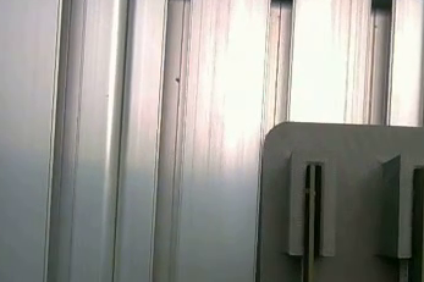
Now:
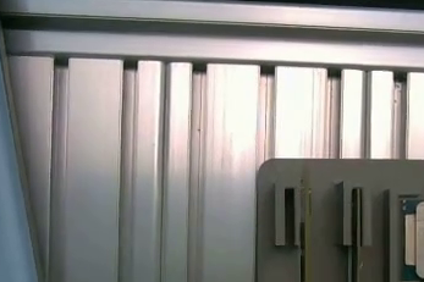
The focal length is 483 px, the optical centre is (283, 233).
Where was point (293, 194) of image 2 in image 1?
[320, 174]
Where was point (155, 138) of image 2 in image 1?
[110, 88]
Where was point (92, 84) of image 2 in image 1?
[15, 4]
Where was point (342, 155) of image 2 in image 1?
[391, 122]
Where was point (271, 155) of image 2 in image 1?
[285, 118]
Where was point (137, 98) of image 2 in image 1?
[84, 27]
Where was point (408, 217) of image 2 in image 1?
out of view
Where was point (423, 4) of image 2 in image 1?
out of view
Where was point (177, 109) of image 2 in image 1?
[145, 45]
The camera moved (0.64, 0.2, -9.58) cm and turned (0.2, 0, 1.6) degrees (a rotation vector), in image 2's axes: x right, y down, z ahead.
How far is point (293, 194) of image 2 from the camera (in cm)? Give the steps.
Same point in image 1: (320, 174)
Lens distortion: small
Corrected for the turn = (320, 174) rotated by (-0.2, 0, -1.6) degrees = (318, 175)
Parallax in x = 318 − 293 = 25 px
Pixels from centre = 318 − 283 = 35 px
Depth = (focal length × move right − pixels from centre × move ahead) ÷ parallax = (483 × 0.64 − 35 × (-9.58)) ÷ 25 = (309.12 − (-335.3)) ÷ 25 = 644.42 ÷ 25 = 25.8 cm
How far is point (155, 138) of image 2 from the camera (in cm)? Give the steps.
Same point in image 1: (110, 88)
Lens distortion: small
Corrected for the turn = (110, 88) rotated by (-0.2, 0, -1.6) degrees = (106, 95)
Parallax in x = 106 − 155 = -49 px
Pixels from centre = 106 − 283 = -177 px
Depth = (focal length × move right − pixels from centre × move ahead) ÷ parallax = (483 × 0.64 − (-177) × (-9.58)) ÷ (-49) = (309.12 − 1695.66) ÷ (-49) = -1386.54 ÷ (-49) = 28.3 cm
